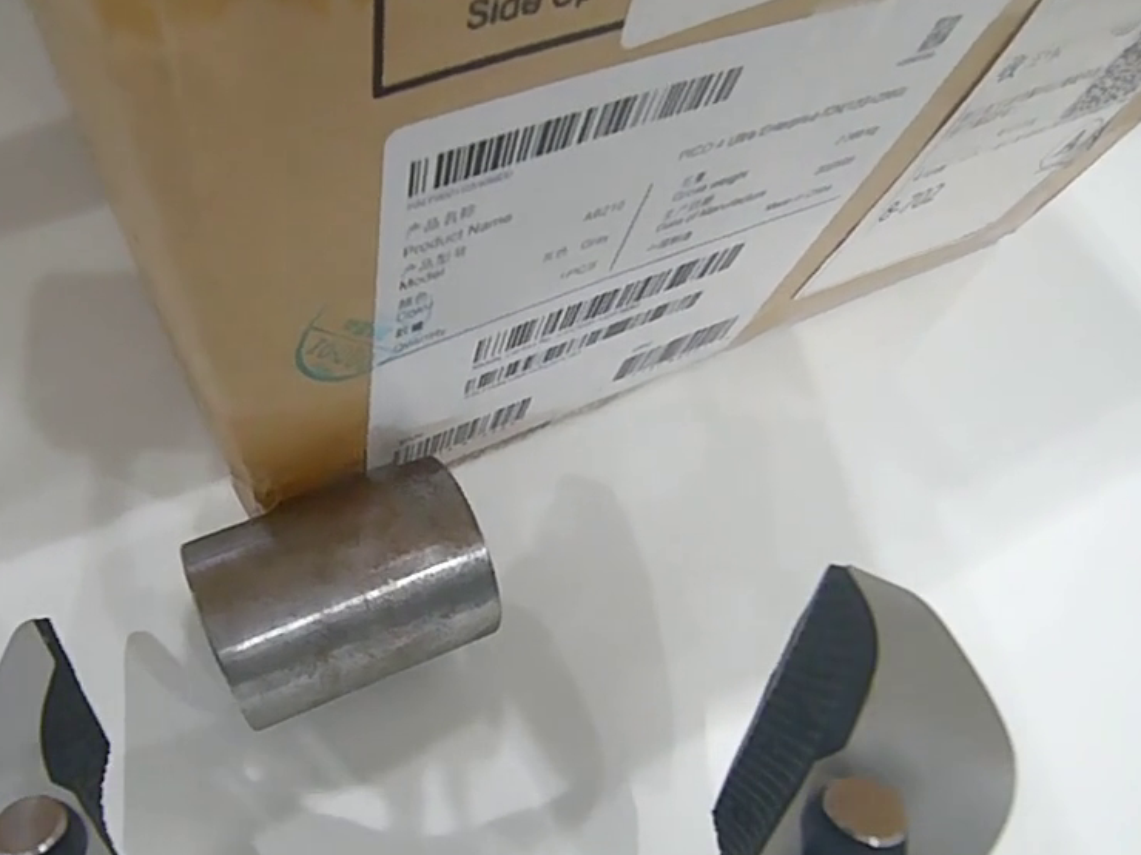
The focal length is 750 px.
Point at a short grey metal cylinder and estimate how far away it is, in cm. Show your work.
Position in the image: (343, 612)
Endpoints: (206, 632), (475, 521)
Apparent span = √((475 - 206)² + (632 - 521)²) = 291 px
True span ≈ 5.2 cm
Distance from the camera = focal length × true span / apparent span = 750 × 5.2 / 291 = 13.4 cm
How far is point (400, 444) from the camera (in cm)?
14.5
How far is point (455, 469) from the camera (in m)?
0.180
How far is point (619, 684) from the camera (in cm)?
17.1
